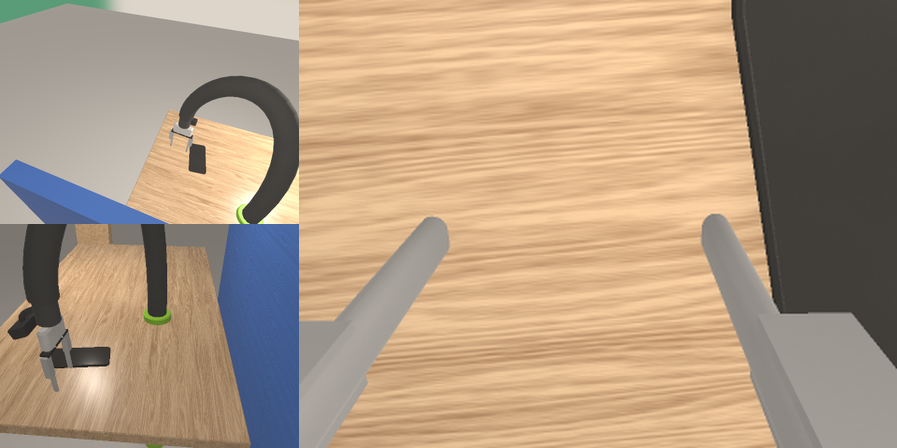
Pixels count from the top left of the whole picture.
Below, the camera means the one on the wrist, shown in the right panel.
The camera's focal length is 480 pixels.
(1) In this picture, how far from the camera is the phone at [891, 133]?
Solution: The picture puts the phone at [891, 133] at a depth of 134mm.
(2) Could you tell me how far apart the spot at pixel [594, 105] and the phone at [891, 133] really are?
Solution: As the crow flies, the spot at pixel [594, 105] to the phone at [891, 133] is 87mm.
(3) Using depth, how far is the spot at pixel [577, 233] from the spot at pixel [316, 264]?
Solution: Going straight from the spot at pixel [577, 233] to the spot at pixel [316, 264] covers 86mm.
